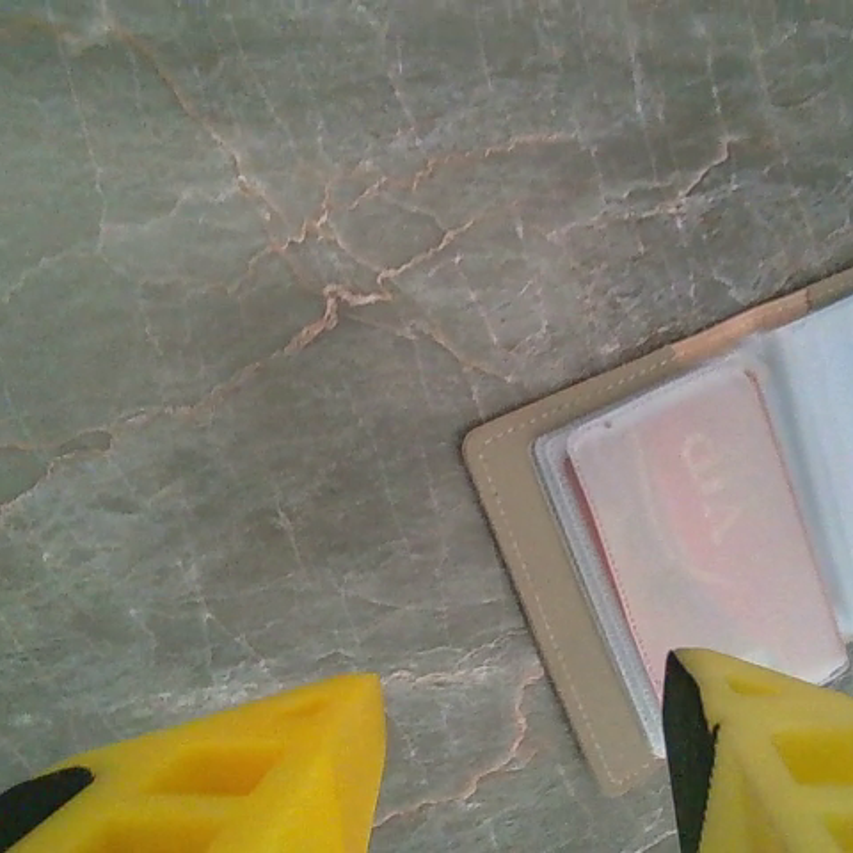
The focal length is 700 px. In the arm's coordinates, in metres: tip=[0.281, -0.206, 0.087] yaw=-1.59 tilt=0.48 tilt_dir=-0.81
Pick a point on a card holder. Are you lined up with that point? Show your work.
Card holder: pixel (523, 516)
Spot straight below the gripper: (413, 539)
Offset right in the image ≈ 0.027 m
Offset up in the image ≈ 0.004 m
Image right, in the arm's axes = (cos(yaw), sin(yaw)) = (cos(-1.59), sin(-1.59)) = (-0.019, -1.000)
Image up, in the arm's axes = (-sin(yaw), cos(yaw)) = (1.000, -0.019)
Move = offset right × image right + offset up × image up = 0.027 × (-0.019, -1.000) + 0.004 × (1.000, -0.019) = (0.003, -0.027) m
New position = tip + move = (0.281, -0.206) + (0.003, -0.027) = (0.284, -0.233) m
Distance to move = √(0.003² + (-0.027)²) = 0.027 m
Lined up (within 0.02 m)? 0.027 ≥ 0.02, so no
